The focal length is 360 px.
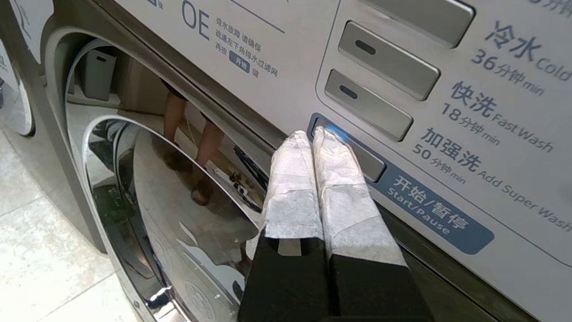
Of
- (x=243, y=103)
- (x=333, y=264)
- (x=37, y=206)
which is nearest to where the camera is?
(x=333, y=264)

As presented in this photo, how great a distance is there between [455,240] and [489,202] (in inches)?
0.79

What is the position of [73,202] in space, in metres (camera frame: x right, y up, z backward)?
(-0.547, -0.107, -0.931)

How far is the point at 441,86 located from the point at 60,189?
106.9 cm

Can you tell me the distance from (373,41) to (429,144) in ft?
0.110

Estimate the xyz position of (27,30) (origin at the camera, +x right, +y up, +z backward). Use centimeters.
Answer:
(-28.2, 14.2, -39.1)

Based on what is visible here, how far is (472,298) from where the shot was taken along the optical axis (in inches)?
4.91

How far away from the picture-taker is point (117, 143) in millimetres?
487

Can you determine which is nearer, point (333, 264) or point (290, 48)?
point (333, 264)

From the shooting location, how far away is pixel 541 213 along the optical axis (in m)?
0.097

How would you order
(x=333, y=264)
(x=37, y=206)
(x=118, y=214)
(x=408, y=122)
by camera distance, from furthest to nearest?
(x=37, y=206)
(x=118, y=214)
(x=408, y=122)
(x=333, y=264)

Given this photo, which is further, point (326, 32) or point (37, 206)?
point (37, 206)

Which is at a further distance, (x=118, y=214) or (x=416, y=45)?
(x=118, y=214)

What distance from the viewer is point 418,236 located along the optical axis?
0.128 metres

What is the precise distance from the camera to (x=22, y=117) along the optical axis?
77.4 centimetres

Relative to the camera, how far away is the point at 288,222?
88mm

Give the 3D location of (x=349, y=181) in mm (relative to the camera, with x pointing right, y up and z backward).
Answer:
(17, -6, -101)

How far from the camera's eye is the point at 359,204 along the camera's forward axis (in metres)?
0.093

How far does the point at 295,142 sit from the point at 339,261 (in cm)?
5.3

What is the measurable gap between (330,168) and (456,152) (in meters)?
0.035

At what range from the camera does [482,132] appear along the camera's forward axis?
0.095 metres

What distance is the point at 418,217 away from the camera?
12.4 centimetres

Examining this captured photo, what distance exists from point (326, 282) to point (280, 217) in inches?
0.82
